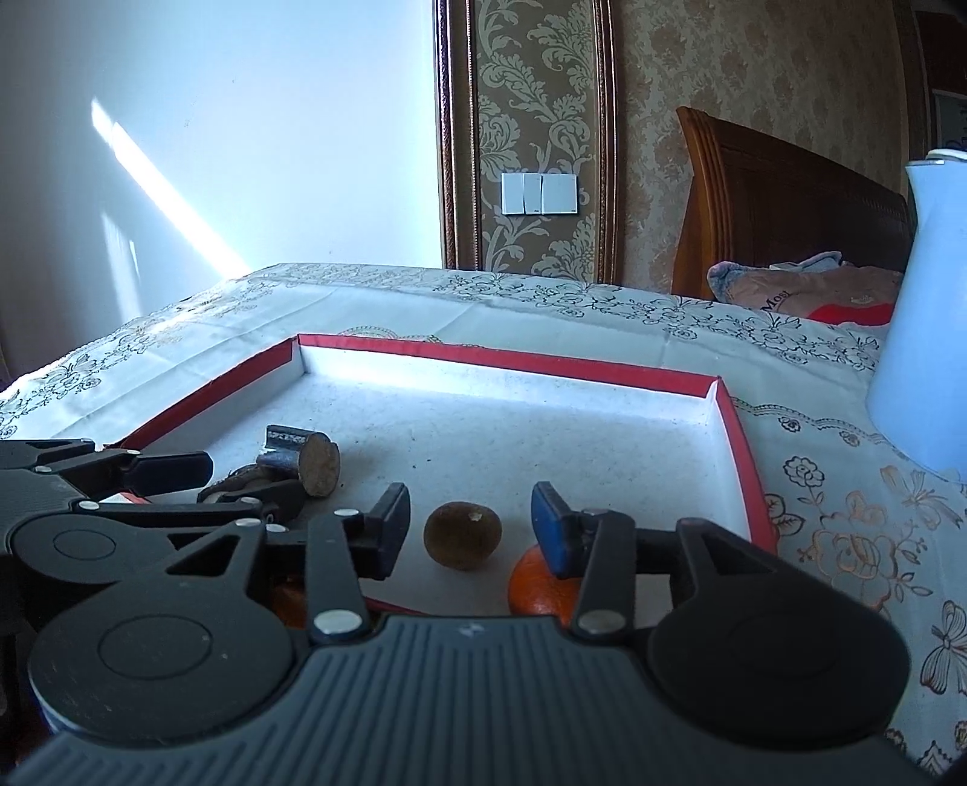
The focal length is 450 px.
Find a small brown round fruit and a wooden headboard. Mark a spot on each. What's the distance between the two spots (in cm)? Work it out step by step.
Small brown round fruit: pixel (462, 535), depth ≈ 17.3 cm
Wooden headboard: pixel (785, 206), depth ≈ 101.9 cm
Difference in the image plane ≈ 110.8 cm
Depth difference = 101.9 - 17.3 = 84.6 cm
Distance = √(difference in the image plane² + depth difference²) = √(110.8² + 84.6²) = 139.4 cm
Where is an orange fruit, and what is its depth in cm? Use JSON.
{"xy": [534, 584], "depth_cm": 12.5}
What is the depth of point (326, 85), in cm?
73.0
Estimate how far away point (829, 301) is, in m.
0.801
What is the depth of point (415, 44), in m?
0.715
